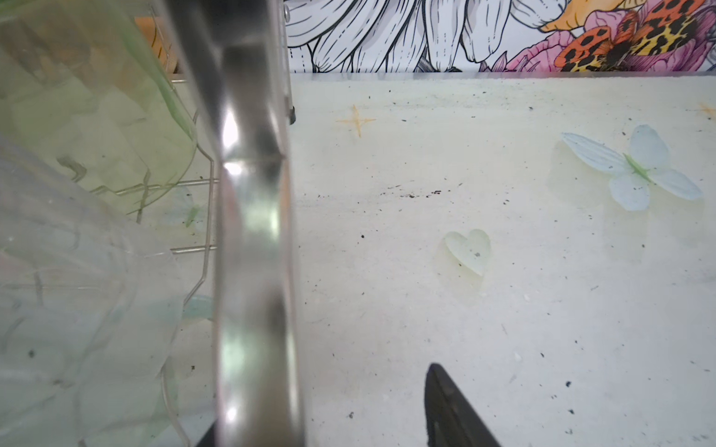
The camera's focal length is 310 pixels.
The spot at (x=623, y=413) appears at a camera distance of 7.5 inches.
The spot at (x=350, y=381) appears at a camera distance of 7.1 inches.
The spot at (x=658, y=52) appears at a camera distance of 14.5 inches.
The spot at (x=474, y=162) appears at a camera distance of 10.4 inches.
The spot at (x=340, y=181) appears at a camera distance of 9.5 inches.
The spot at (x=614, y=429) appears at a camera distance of 7.3 inches.
